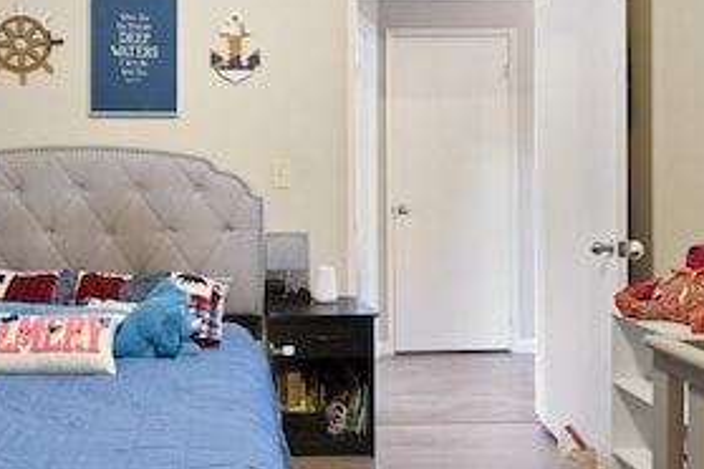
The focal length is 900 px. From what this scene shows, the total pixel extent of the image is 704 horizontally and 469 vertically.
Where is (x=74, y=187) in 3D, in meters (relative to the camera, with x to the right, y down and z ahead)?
(-1.18, -0.20, 3.71)

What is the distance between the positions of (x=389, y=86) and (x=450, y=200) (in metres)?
0.80

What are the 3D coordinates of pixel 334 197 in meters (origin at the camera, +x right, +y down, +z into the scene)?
(-0.09, -0.17, 4.04)

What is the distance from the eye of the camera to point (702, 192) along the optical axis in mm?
3082

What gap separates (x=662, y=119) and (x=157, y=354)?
195cm

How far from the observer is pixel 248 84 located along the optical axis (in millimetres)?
3913

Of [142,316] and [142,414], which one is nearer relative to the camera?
[142,414]

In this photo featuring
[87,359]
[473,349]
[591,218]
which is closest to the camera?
[87,359]

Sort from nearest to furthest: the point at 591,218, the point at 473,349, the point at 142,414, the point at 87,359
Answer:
the point at 142,414
the point at 87,359
the point at 591,218
the point at 473,349

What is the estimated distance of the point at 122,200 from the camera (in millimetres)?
3732

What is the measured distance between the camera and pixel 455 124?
224 inches

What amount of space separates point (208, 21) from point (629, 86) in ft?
5.72

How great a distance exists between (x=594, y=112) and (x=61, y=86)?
2180 mm

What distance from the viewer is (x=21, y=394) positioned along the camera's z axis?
8.56ft

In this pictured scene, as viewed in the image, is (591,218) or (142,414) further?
(591,218)

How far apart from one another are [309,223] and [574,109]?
1223 mm

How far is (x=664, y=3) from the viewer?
10.7ft

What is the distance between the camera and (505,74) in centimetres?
573

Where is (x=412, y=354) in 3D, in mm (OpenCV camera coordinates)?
(354, 729, 5718)

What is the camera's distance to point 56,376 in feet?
9.26

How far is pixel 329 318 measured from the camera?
3690 millimetres

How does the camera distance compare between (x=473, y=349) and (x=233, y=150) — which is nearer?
(x=233, y=150)

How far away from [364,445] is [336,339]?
0.46 meters
